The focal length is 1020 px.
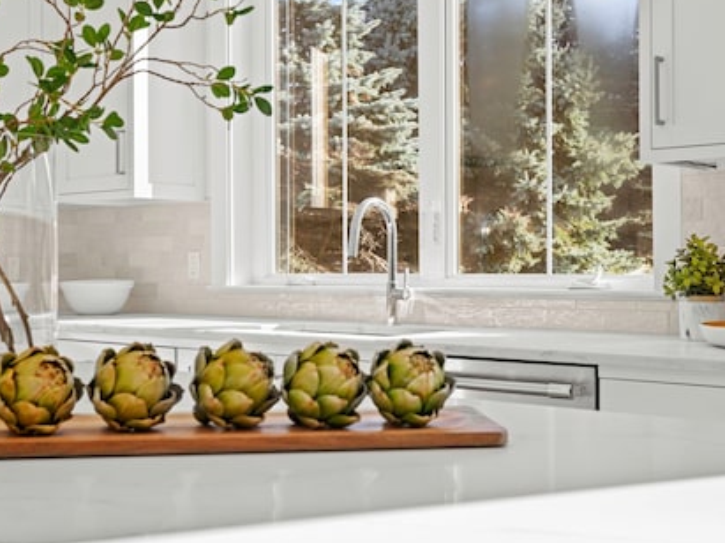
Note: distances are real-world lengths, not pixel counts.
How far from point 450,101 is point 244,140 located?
99cm

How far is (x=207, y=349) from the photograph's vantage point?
1036mm

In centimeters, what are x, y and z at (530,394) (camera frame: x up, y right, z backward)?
(-30, 41, -246)

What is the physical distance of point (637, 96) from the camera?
10.2ft

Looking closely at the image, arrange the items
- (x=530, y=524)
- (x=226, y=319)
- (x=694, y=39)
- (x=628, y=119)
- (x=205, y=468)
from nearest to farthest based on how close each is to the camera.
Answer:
(x=530, y=524)
(x=205, y=468)
(x=694, y=39)
(x=628, y=119)
(x=226, y=319)

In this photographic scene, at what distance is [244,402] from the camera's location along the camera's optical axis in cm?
102

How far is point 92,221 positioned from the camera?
4.67 m

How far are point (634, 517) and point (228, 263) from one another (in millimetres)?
3468

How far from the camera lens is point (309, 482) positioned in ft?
2.82

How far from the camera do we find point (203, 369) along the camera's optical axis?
40.4 inches

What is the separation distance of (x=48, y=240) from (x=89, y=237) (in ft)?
12.0

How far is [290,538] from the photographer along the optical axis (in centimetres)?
69

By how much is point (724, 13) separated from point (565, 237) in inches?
38.5

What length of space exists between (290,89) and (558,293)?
154 cm

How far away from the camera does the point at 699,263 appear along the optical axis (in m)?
2.63

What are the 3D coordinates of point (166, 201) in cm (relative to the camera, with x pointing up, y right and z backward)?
(29, -81, -421)

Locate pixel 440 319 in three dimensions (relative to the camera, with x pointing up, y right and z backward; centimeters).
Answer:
(-16, 26, -345)

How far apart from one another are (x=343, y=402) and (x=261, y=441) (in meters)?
0.09

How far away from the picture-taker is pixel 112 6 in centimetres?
403

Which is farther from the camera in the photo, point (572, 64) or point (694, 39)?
point (572, 64)

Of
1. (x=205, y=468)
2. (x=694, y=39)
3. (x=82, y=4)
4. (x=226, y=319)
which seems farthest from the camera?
(x=226, y=319)

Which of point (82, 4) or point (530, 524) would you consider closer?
point (530, 524)
